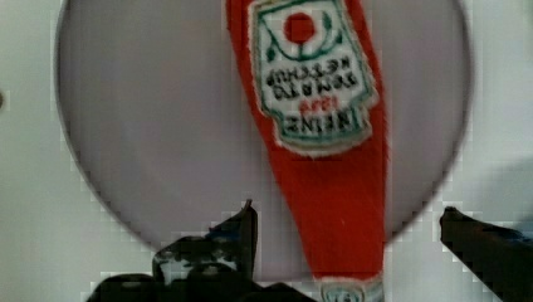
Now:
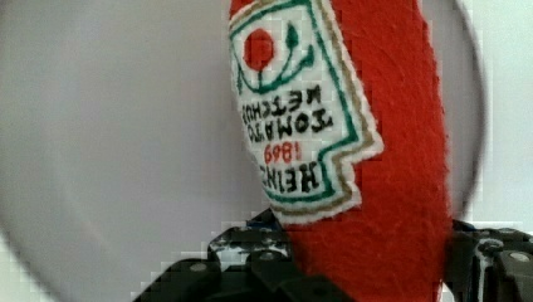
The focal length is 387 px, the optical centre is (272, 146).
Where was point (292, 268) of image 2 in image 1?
on the gripper
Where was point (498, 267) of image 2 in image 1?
on the gripper
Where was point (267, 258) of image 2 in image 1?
on the gripper
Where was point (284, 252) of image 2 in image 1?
on the gripper
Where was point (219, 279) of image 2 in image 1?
on the gripper
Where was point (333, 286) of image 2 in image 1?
on the gripper
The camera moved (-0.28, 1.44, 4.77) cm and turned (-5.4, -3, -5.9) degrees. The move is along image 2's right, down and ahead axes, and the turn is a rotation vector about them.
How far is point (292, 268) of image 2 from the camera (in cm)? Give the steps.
Match in image 1: it moves with the camera, so can't triangulate
Depth by eye ≈ 10.3 cm
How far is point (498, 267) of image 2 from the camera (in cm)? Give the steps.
Match in image 1: it moves with the camera, so can't triangulate
Depth by eye ≈ 11.1 cm
